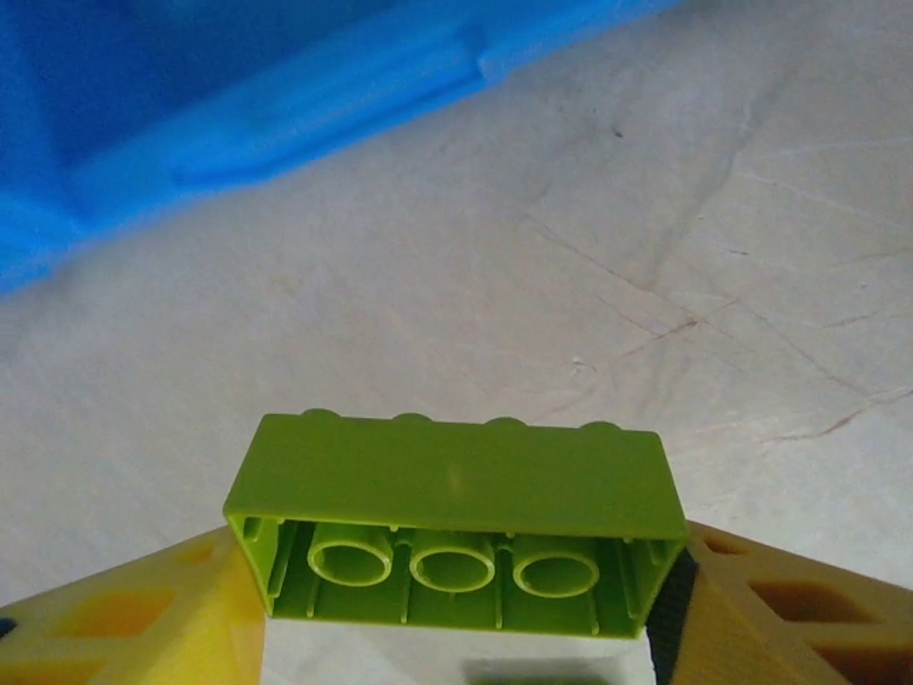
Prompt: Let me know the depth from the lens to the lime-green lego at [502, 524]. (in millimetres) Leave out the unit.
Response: 75

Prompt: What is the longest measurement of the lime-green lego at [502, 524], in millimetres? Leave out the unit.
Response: 63

